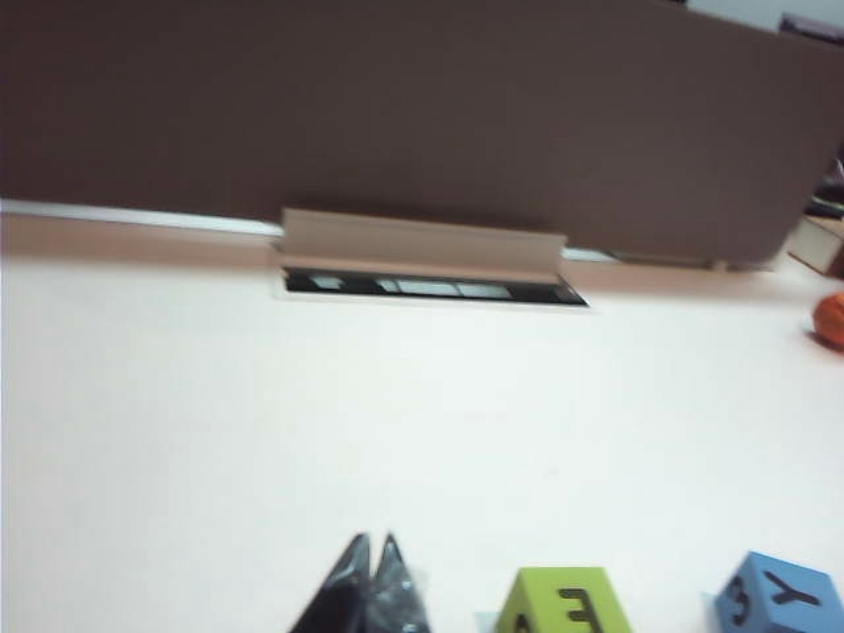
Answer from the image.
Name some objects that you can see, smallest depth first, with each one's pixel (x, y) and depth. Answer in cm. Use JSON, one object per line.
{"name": "green letter block", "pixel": [550, 599], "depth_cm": 31.4}
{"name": "blue letter block", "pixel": [766, 594], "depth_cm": 34.7}

